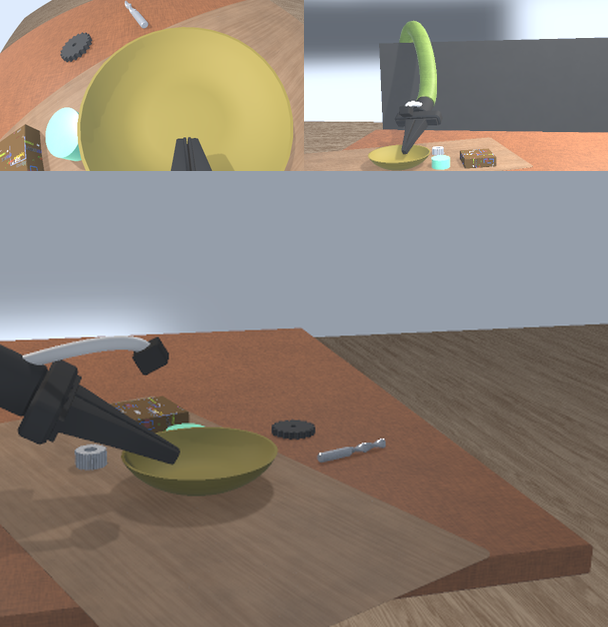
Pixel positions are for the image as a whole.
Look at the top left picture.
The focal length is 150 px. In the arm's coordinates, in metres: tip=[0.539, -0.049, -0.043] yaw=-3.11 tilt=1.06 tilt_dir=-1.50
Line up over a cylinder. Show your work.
Cylinder: pixel (63, 134)
Where the gripper would land if lowered vertically: (185, 149)
Gap right in the picture ≈ -0.104 m
Gap up in the picture ≈ 0.005 m
Picture right, in the arm's axes = (cos(yaw), sin(yaw)) = (cos(-3.11), sin(-3.11)) = (-1.000, -0.032)
Picture up, in the arm's axes = (-sin(yaw), cos(yaw)) = (0.032, -1.000)
Move = gap right · picture right + gap up · picture up = -0.104 · (-1.000, -0.032) + 0.005 · (0.032, -1.000) = (0.104, -0.002) m
New position = tip + move = (0.539, -0.049) + (0.104, -0.002) = (0.643, -0.051) m
Length of the move = √(0.104² + (-0.002)²) = 0.104 m
Lined up before the move (within 0.02 m)? 0.104 ≥ 0.02, so no
